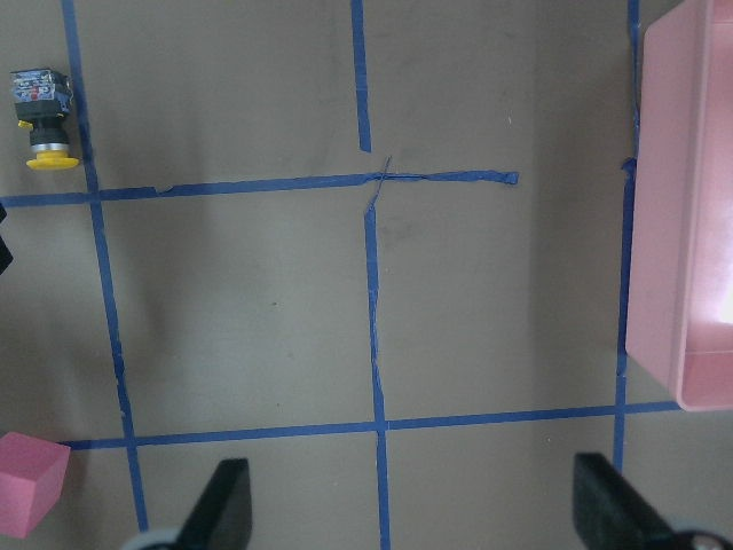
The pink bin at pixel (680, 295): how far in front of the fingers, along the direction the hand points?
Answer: The approach depth from the fingertips to the pink bin at pixel (680, 295) is about 246 millimetres.
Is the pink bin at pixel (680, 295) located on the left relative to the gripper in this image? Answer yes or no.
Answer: no
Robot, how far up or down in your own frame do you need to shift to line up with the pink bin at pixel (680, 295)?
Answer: In the tool frame, the up-or-down offset from the tool line to the pink bin at pixel (680, 295) is 19 millimetres up.
